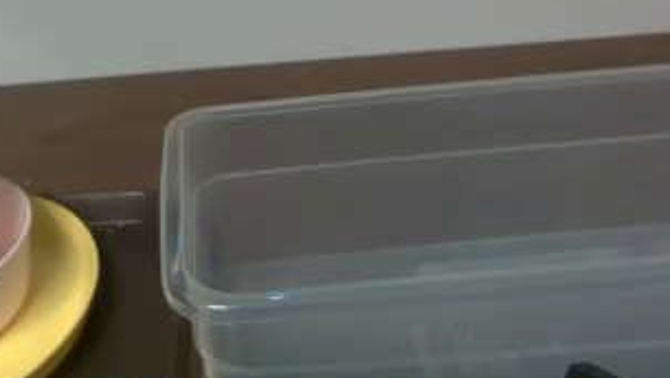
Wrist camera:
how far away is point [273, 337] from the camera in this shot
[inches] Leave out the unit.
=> 8.6
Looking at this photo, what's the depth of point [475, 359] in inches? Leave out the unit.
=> 9.4
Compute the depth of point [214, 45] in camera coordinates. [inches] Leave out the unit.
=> 23.4
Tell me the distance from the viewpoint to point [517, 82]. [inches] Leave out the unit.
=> 13.2
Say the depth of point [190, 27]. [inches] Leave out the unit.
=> 23.0
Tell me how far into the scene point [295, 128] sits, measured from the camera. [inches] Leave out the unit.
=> 12.5
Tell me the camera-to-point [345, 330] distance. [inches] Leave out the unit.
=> 8.7
